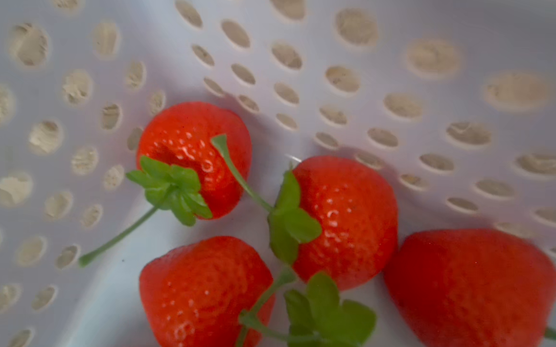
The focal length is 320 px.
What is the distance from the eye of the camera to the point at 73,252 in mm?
100

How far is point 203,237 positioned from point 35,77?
0.228 feet

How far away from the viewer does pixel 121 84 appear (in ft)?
0.316

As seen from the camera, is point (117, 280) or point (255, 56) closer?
point (255, 56)

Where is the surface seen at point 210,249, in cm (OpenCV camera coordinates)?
(-2.0, 2.1, 9.0)

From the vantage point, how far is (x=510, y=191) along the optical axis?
0.084 metres

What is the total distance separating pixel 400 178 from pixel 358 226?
22 millimetres

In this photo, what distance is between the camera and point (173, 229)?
0.120m

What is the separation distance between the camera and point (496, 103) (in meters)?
0.067

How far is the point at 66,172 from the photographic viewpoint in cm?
8.8

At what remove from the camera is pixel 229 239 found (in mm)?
96

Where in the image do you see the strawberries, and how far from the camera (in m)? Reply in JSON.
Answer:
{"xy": [206, 299], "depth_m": 0.082}

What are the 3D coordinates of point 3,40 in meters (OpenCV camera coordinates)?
(-0.057, -0.026, 0.065)

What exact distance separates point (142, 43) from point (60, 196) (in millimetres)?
49

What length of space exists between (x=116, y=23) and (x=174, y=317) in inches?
2.98

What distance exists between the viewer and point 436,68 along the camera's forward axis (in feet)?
0.221

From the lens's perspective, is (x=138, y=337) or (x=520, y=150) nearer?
(x=520, y=150)
